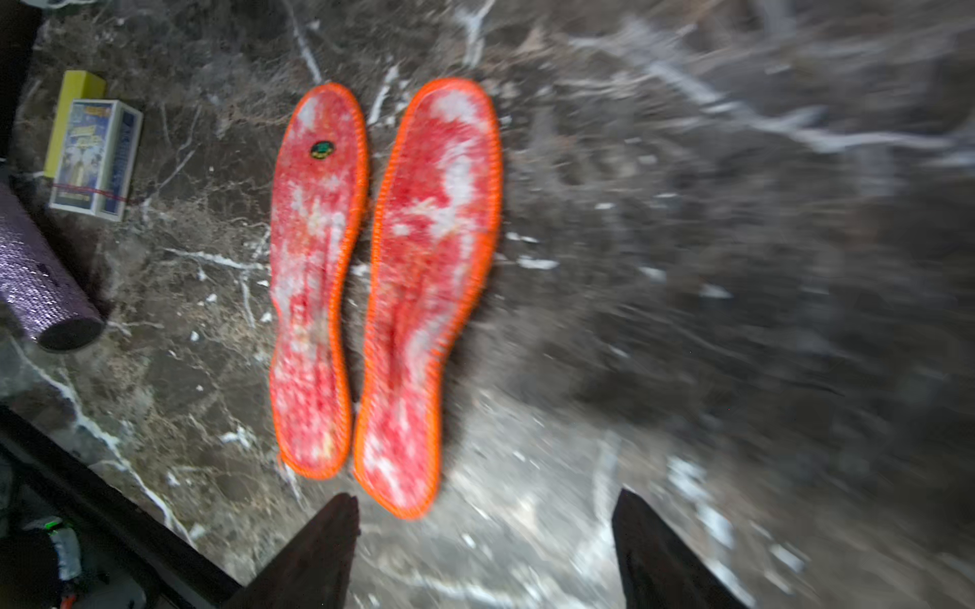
What's the actual width across the insole seen at (438, 206) in millimeters?
around 60 millimeters

Distance of the small green sticker seen at (323, 148) from the lens in millimeters?
around 220 millimeters

camera to the insole seen at (438, 206) distance pls
Report lengths in millimeters.
around 197 millimeters

Estimate how far the insole seen at (438, 206) lies from the small green sticker seen at (323, 148) in the physical scene. Report lengths in millimeters.
around 91 millimeters

